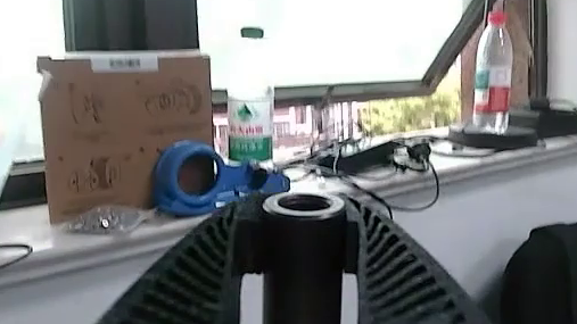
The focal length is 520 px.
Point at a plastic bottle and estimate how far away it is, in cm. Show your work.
Position in the image: (494, 59)
Endpoints: (490, 131), (497, 10)
Size in the image = √((497 - 490)² + (131 - 10)²) = 121 px
True size ≈ 20.5 cm
Depth = focal length · true size / size in the image = 520 · 20.5 / 121 = 88.1 cm
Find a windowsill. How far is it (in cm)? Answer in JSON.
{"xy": [59, 252], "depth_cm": 52.8}
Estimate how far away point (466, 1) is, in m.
1.21
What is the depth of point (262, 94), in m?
0.70
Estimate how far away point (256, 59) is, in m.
0.70
